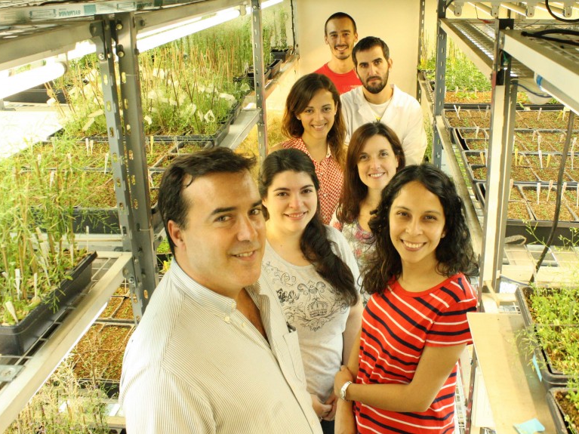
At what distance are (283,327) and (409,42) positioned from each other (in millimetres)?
4911

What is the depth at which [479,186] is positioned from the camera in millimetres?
2466

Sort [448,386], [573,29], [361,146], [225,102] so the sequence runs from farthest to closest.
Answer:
[225,102] > [361,146] > [448,386] > [573,29]

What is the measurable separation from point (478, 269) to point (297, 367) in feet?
2.67

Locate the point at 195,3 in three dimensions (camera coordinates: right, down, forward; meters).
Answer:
(-0.33, -0.75, 2.09)

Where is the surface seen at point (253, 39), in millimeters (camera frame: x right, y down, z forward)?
(-217, -1073, 3557)

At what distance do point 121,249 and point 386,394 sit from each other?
94 centimetres

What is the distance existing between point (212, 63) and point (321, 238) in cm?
197

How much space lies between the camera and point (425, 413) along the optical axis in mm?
1835

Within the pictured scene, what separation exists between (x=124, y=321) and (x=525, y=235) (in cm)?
166

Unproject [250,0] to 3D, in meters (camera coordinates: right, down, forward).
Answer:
(-0.21, -1.16, 3.15)

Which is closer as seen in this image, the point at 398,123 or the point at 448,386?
the point at 448,386

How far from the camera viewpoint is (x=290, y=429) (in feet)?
4.80

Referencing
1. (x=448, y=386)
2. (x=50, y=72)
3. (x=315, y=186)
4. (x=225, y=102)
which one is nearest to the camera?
(x=50, y=72)

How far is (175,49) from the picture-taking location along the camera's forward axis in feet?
11.8

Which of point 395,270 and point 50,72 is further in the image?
point 395,270

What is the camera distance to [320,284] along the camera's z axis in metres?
2.14

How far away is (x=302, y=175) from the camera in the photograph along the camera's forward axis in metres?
2.24

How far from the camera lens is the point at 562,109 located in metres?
3.73

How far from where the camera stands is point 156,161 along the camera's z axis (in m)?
2.63

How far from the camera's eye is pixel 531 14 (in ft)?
9.52

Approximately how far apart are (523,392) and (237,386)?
630mm

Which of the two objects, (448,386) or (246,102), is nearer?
(448,386)
